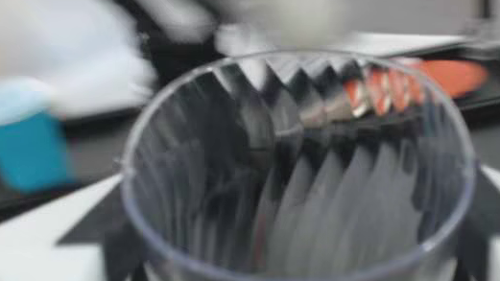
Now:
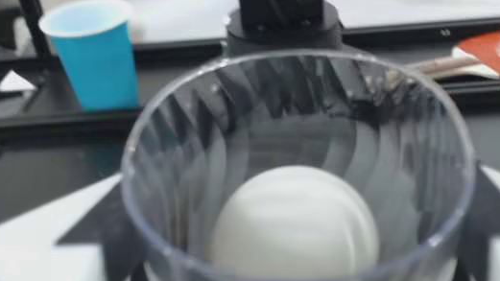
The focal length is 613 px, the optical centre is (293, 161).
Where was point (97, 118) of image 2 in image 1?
[31, 197]
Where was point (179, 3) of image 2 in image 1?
[98, 75]
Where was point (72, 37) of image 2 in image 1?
[2, 125]
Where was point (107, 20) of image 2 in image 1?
[30, 103]
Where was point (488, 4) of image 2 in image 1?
[382, 44]
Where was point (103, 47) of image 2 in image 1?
[29, 130]
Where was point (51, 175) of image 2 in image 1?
out of view
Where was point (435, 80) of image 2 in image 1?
hidden
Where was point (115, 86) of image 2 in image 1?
[45, 165]
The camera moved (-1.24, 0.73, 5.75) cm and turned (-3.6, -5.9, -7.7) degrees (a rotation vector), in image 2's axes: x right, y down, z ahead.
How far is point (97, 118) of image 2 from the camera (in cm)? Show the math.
Same point in image 1: (31, 197)
Lens distortion: small
With the camera's turn undone = (31, 197) rotated by (3.6, 5.9, 7.7) degrees = (103, 128)
Disparity in y = 128 - 118 = 10 px
Pixels from centre = 128 - 161 = -33 px
Depth = (focal length × move down - pixels from centre × move ahead) / disparity = (613 × 0.73 - (-33) × 5.75) / 10 = (447.49 - (-189.75)) / 10 = 637.24 / 10 = 63.7 cm
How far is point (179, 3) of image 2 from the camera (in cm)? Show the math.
Same point in image 1: (98, 75)
Lens distortion: small
With the camera's turn undone = (98, 75) rotated by (3.6, 5.9, 7.7) degrees = (179, 17)
Disparity in y = 17 - 3 = 14 px
Pixels from centre = 17 - 161 = -144 px
Depth = (focal length × move down - pixels from centre × move ahead) / disparity = (613 × 0.73 - (-144) × 5.75) / 14 = (447.49 - (-828)) / 14 = 1275.49 / 14 = 91.1 cm
